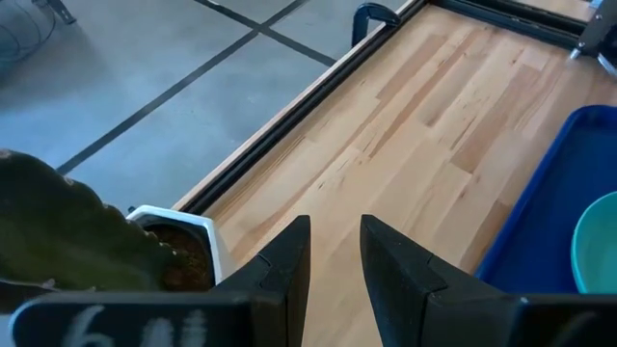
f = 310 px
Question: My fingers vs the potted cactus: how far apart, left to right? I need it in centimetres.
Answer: 14.2 left

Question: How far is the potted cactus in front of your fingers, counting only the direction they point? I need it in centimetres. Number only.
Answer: 5.2

